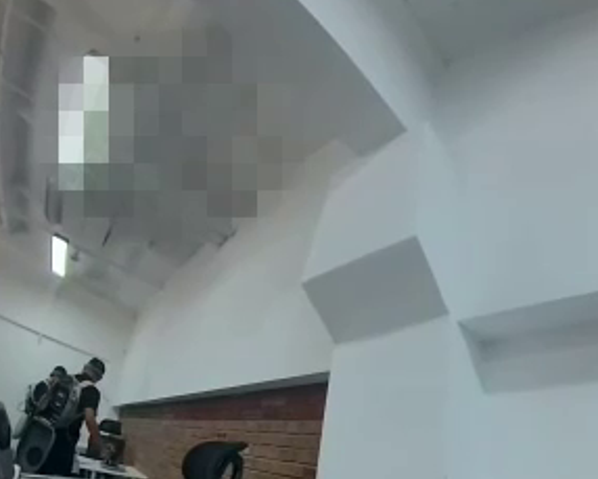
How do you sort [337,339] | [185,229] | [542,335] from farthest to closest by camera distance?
1. [185,229]
2. [337,339]
3. [542,335]

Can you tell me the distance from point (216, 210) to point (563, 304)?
10.088ft

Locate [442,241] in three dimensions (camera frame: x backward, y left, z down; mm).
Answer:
(-752, -348, -8)

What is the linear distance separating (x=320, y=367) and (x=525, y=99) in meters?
1.233

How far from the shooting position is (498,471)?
47.8 centimetres

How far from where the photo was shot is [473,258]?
0.733 metres

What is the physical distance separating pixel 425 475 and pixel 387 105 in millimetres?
1057

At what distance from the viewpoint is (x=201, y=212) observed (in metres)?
2.898

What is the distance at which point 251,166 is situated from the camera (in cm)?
275.0

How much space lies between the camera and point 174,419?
233.9 centimetres

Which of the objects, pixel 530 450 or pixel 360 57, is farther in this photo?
pixel 360 57

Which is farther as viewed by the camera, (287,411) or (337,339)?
(287,411)

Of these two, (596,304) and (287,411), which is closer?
(596,304)

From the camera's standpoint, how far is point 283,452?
45.42 inches

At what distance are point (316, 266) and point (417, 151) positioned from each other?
17.59 inches

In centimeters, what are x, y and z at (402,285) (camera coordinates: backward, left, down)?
(-73.1, -24.0, 10.4)

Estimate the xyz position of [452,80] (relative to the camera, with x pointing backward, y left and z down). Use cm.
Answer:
(-151.2, -69.7, -86.1)

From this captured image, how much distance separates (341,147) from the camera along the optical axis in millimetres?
2134

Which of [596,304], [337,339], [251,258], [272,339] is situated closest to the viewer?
[596,304]

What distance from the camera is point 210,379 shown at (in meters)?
1.740

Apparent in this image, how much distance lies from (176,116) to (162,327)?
2.030 m

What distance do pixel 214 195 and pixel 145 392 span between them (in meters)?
1.898

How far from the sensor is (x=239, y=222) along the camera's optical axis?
9.717 feet
